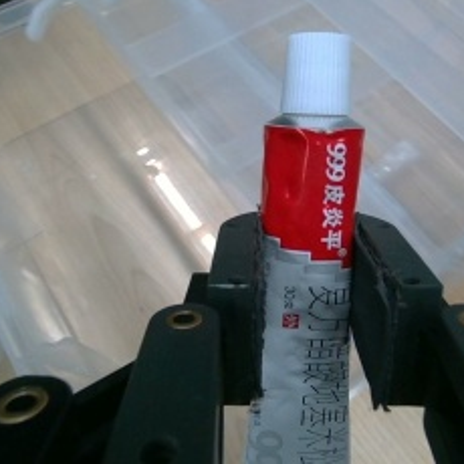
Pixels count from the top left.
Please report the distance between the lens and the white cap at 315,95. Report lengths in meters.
0.092 m
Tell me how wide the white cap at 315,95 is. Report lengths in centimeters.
1.4 cm
